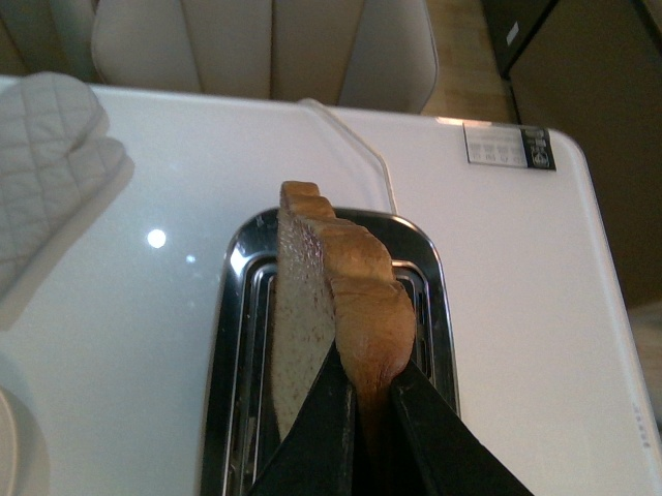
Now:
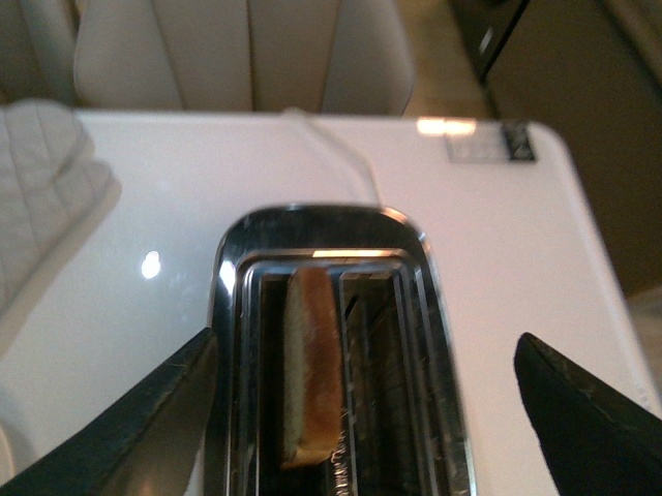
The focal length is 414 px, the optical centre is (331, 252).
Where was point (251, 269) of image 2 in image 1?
[261, 271]
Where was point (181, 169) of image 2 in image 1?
[195, 153]
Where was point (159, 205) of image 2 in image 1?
[171, 187]
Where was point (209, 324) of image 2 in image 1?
[216, 323]
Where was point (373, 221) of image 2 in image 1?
[386, 228]
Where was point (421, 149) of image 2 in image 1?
[438, 149]
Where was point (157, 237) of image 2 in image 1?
[167, 219]
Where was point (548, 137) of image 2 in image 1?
[567, 146]
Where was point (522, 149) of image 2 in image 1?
[541, 155]
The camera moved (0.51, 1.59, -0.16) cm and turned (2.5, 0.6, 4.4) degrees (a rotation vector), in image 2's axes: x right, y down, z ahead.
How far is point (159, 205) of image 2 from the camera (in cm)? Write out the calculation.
In image 1: (171, 187)
Lens distortion: small
Corrected for the turn = (171, 187) rotated by (-2.5, -0.6, -4.4) degrees = (163, 218)
Disparity in y = 218 − 205 = 13 px
Pixels from centre = 218 − 252 = -34 px
Depth = (focal length × move down − pixels from centre × move ahead) / disparity = (414 × 1.59 − (-34) × (-0.16)) / 13 = (658.26 − 5.44) / 13 = 652.82 / 13 = 50.2 cm
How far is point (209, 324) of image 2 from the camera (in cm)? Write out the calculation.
In image 1: (216, 323)
Lens distortion: small
Corrected for the turn = (216, 323) rotated by (-2.5, -0.6, -4.4) degrees = (217, 351)
Disparity in y = 351 − 324 = 27 px
Pixels from centre = 351 − 252 = 99 px
Depth = (focal length × move down − pixels from centre × move ahead) / disparity = (414 × 1.59 − 99 × (-0.16)) / 27 = (658.26 − (-15.84)) / 27 = 674.1 / 27 = 25.0 cm
